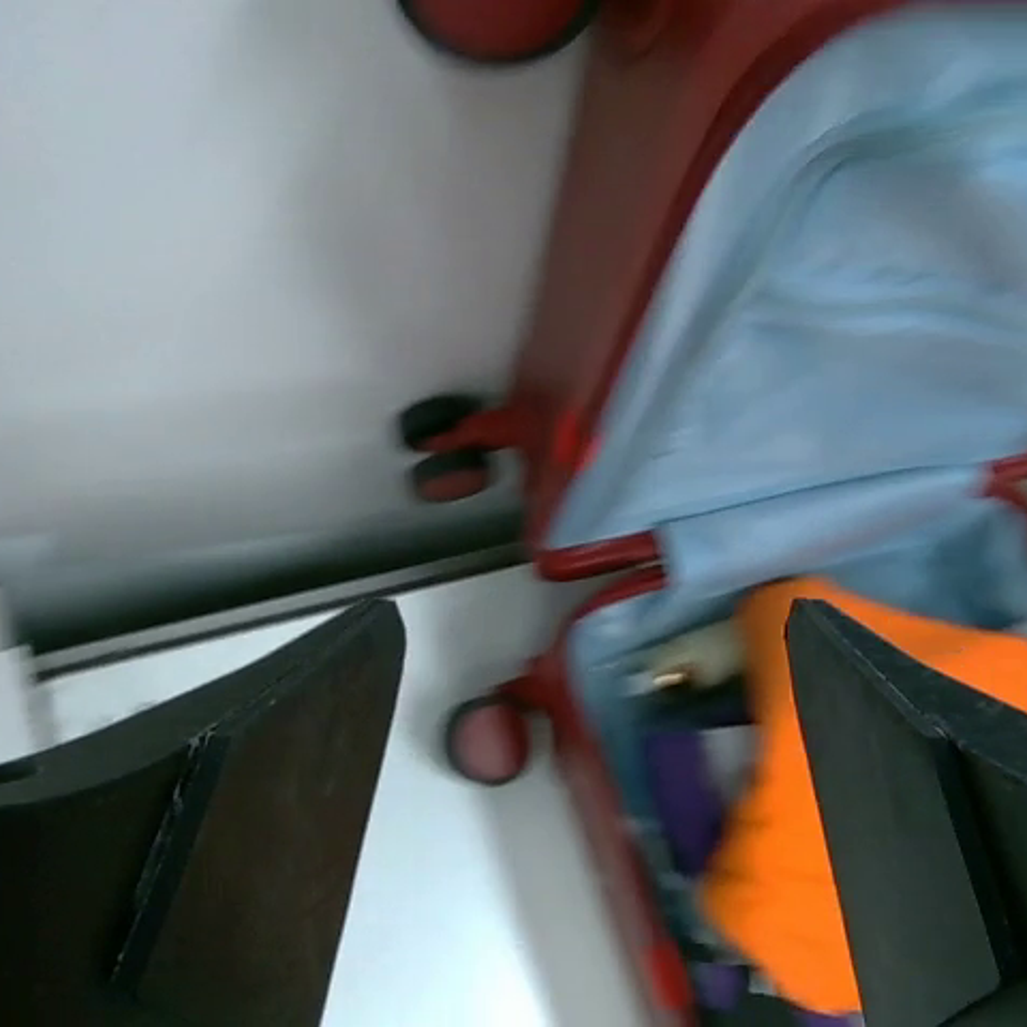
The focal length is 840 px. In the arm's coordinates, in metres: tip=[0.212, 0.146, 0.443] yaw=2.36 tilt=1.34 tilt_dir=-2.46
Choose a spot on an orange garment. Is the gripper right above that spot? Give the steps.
Orange garment: pixel (769, 893)
Where the gripper would land: (331, 825)
Error right in the picture ~ 0.221 m
Error up in the picture ~ -0.041 m
Picture right, in the arm's axes = (cos(yaw), sin(yaw)) = (cos(2.36), sin(2.36)) = (-0.710, 0.704)
Picture up, in the arm's axes = (-sin(yaw), cos(yaw)) = (-0.704, -0.710)
Move = error right * picture right + error up * picture up = 0.221 * (-0.710, 0.704) + (-0.041) * (-0.704, -0.710) = (-0.128, 0.185) m
Target = tip + move = (0.212, 0.146) + (-0.128, 0.185) = (0.084, 0.331) m
Length of the move = sqrt((-0.128)**2 + 0.185**2) = 0.225 m
Lined up (within 0.02 m)? 0.225 >= 0.02, so no
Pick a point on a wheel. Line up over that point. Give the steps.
Wheel: pixel (486, 743)
Where the gripper would land: (331, 825)
Error right in the picture ~ 0.079 m
Error up in the picture ~ 0.044 m
Picture right, in the arm's axes = (cos(yaw), sin(yaw)) = (cos(2.36), sin(2.36)) = (-0.710, 0.704)
Picture up, in the arm's axes = (-sin(yaw), cos(yaw)) = (-0.704, -0.710)
Move = error right * picture right + error up * picture up = 0.079 * (-0.710, 0.704) + 0.044 * (-0.704, -0.710) = (-0.087, 0.024) m
Target = tip + move = (0.212, 0.146) + (-0.087, 0.024) = (0.125, 0.170) m
Length of the move = sqrt((-0.087)**2 + 0.024**2) = 0.090 m
Lined up before the move (within 0.02 m)? 0.090 >= 0.02, so no
